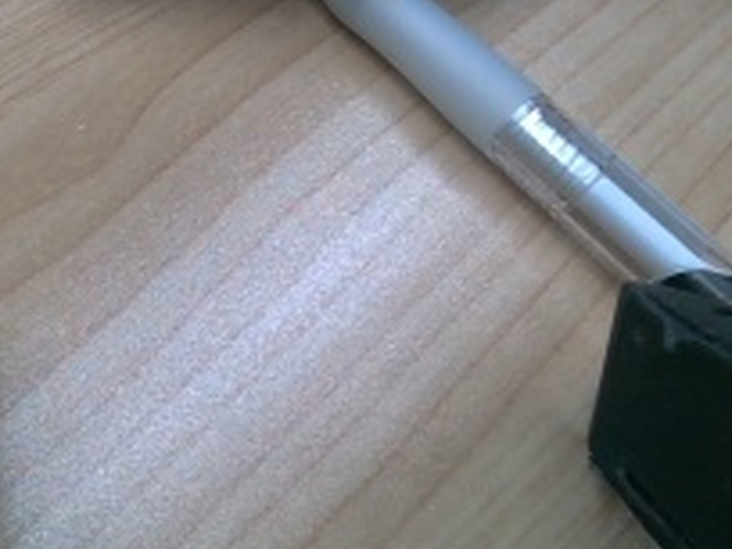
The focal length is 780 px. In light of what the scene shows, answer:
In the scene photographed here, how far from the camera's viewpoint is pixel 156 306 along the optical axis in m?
0.105

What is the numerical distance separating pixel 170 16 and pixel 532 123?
0.201ft

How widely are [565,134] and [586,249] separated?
0.054 feet

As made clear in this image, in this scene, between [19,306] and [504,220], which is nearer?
[19,306]

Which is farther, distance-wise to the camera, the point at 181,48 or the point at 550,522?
the point at 181,48

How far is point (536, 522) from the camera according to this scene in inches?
3.97

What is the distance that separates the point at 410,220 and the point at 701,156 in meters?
0.049

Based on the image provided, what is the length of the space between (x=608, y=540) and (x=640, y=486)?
0.048ft

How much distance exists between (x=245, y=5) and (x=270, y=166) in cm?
3.3

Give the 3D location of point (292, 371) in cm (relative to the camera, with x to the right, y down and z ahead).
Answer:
(-1.0, 1.3, 10.4)

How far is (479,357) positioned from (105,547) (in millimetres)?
55

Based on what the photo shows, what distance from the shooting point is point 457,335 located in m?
0.111

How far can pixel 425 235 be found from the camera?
118mm

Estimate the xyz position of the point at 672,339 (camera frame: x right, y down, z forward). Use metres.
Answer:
(0.030, 0.007, 0.084)

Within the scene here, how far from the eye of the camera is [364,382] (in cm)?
10.6

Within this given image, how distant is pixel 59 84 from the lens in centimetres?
12.0

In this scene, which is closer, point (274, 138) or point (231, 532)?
point (231, 532)

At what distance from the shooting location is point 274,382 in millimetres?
103

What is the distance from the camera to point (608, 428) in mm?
100

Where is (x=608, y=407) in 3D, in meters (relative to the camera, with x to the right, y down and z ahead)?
(0.028, 0.016, 0.097)

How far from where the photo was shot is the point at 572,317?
4.57 inches
